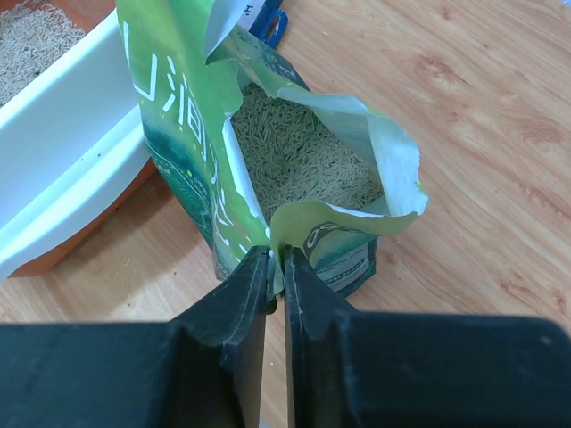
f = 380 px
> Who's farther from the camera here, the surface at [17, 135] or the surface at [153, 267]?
the surface at [153, 267]
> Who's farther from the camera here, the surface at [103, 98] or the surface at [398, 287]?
the surface at [398, 287]
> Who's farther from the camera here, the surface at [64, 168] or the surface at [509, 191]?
the surface at [509, 191]
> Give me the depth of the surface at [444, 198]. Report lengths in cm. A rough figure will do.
36 cm
